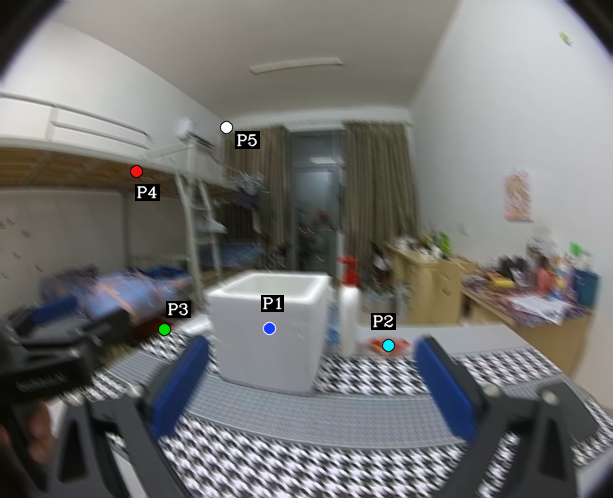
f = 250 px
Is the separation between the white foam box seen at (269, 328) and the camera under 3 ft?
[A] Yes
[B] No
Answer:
[A] Yes
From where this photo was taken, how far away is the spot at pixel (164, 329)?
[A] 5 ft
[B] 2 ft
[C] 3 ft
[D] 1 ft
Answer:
[A] 5 ft
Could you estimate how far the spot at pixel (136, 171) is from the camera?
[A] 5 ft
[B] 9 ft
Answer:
[A] 5 ft
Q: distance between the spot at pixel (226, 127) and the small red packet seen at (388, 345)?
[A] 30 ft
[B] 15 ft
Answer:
[B] 15 ft
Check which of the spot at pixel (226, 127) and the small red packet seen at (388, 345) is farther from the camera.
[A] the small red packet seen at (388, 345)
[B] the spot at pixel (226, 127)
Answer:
[B] the spot at pixel (226, 127)
